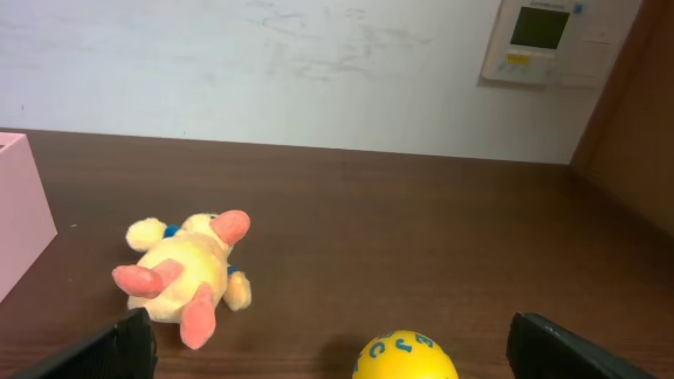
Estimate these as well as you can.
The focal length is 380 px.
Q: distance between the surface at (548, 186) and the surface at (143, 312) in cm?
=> 65.6
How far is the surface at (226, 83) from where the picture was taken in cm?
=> 56.7
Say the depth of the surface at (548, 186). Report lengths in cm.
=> 61.6
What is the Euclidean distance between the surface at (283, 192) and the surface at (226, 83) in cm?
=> 20.4
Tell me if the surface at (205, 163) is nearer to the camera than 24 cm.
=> no
